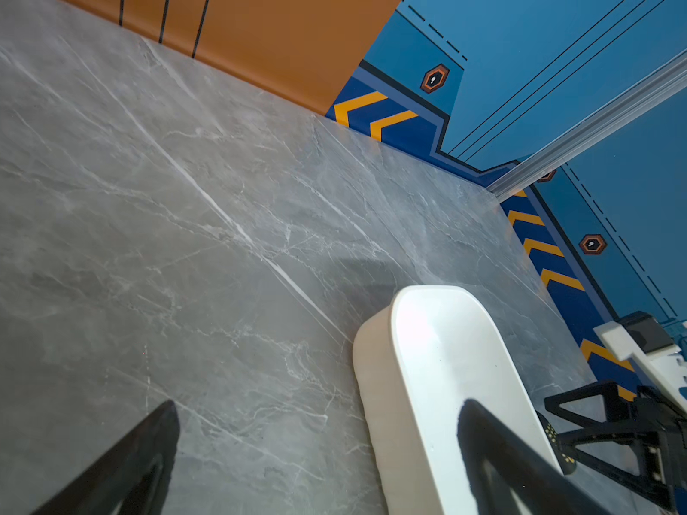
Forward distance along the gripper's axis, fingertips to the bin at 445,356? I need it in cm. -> Along the tool axis, the bin at 445,356 sits beyond the tool tip by 18 centimeters.
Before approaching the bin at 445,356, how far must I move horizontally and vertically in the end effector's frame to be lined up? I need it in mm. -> To line the gripper up with the bin at 445,356 in its own frame, it should move 144 millimeters right and 161 millimeters down.
